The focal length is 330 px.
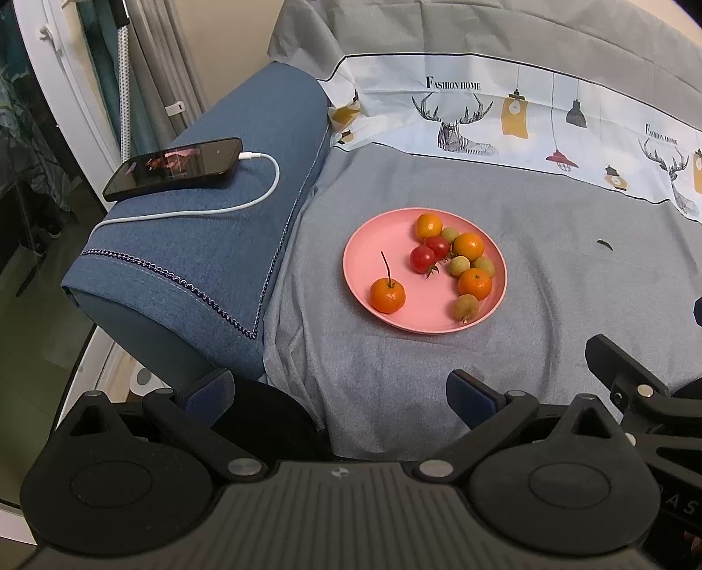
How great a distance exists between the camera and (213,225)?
0.280m

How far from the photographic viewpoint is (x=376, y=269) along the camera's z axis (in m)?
0.395

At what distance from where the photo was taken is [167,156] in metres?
0.311

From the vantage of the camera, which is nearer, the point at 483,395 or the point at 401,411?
the point at 483,395

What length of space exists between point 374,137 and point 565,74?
0.492 meters

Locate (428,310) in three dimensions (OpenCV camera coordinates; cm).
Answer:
(9.7, 1.8, 35.9)

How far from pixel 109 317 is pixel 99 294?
0.035 meters

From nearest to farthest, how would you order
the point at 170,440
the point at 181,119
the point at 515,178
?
the point at 170,440
the point at 515,178
the point at 181,119

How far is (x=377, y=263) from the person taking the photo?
40.1 cm

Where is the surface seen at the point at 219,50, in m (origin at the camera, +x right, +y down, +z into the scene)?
(-0.382, -0.752, 0.747)

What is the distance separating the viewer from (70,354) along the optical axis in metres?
0.773

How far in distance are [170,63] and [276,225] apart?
0.767m

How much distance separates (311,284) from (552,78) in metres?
0.700

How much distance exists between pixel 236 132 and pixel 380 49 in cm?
41.3

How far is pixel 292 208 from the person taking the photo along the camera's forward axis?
43.5cm

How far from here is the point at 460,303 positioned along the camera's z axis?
33.8 centimetres

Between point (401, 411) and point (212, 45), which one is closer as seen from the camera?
point (401, 411)

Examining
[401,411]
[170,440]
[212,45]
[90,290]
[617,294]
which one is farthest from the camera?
[212,45]

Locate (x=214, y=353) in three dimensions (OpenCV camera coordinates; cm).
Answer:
(-11.0, 5.1, 26.1)

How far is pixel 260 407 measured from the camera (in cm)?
28.8

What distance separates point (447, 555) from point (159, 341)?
0.275 meters

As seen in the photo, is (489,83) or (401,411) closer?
(401,411)

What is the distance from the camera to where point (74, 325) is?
82.9cm
